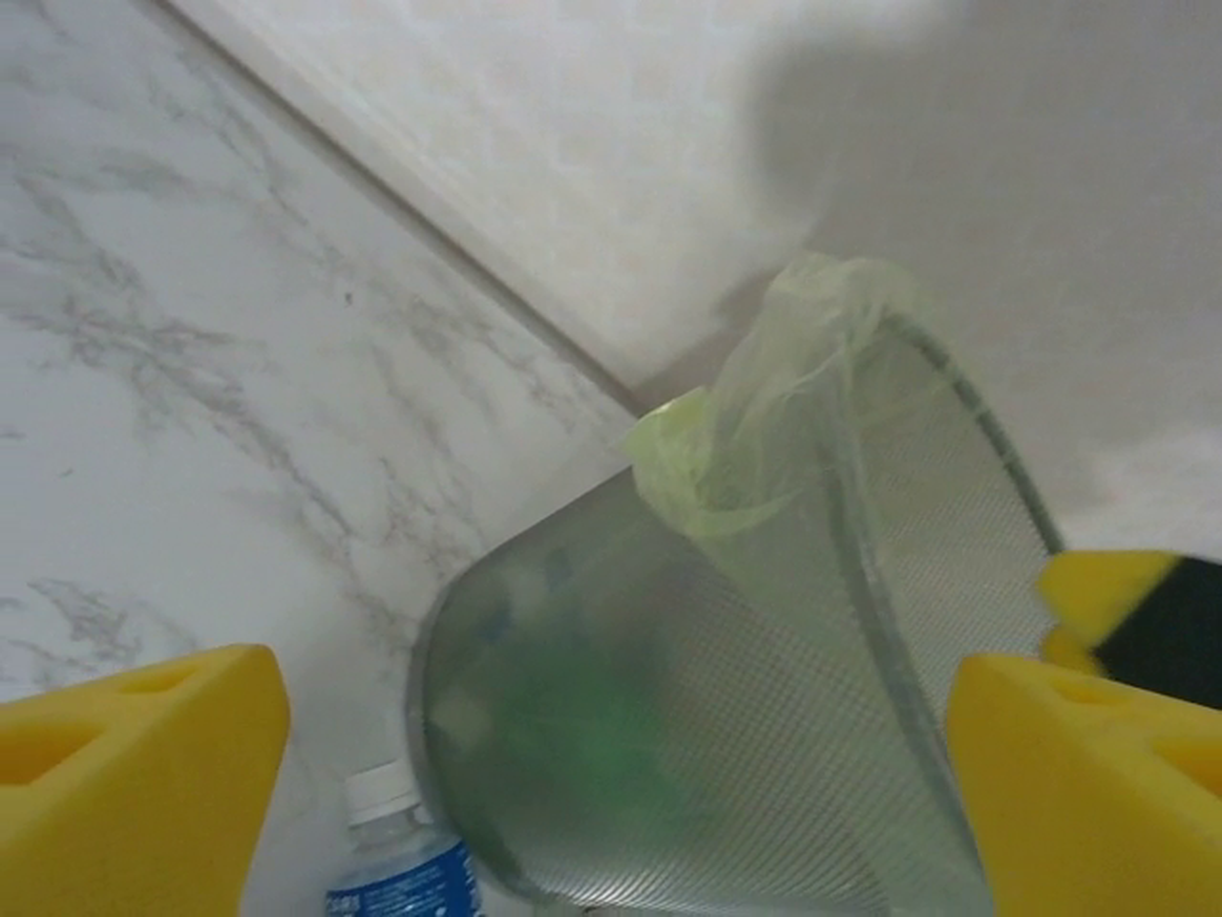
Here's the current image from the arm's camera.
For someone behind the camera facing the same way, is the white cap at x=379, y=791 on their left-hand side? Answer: yes
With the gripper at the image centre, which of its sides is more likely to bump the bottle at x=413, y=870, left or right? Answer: left
